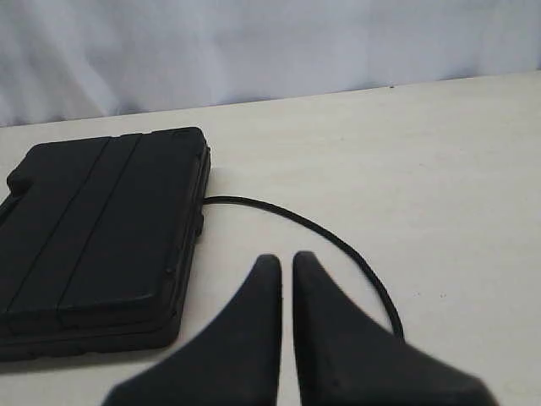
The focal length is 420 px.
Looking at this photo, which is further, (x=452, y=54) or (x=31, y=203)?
(x=452, y=54)

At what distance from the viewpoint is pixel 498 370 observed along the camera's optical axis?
0.281 meters

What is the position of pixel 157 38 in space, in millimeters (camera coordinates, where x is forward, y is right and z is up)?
(670, -179, 236)

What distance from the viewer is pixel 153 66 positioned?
69.7cm

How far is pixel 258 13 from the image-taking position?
64.3 cm

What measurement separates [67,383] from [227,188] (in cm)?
26.0

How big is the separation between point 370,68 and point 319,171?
27.0 cm

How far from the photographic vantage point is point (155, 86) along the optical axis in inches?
28.26

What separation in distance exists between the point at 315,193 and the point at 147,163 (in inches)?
7.39

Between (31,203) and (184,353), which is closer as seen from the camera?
(184,353)

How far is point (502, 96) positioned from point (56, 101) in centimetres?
73.0

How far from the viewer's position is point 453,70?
0.687m

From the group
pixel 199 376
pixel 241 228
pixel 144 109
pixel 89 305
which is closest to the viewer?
pixel 199 376

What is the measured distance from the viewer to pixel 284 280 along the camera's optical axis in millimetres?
371

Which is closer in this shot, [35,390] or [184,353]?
[184,353]

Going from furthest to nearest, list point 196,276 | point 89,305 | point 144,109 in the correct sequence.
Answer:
point 144,109, point 196,276, point 89,305

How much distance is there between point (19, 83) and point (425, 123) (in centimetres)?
66.8

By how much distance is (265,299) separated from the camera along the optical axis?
87 millimetres

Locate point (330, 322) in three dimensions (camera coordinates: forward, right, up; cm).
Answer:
(7.7, 1.1, -2.5)

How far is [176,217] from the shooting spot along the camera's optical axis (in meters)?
0.363

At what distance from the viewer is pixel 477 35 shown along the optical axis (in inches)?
25.71

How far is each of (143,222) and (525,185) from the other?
1.266 ft

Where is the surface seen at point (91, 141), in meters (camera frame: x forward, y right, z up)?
(0.511, -0.217, 0.054)
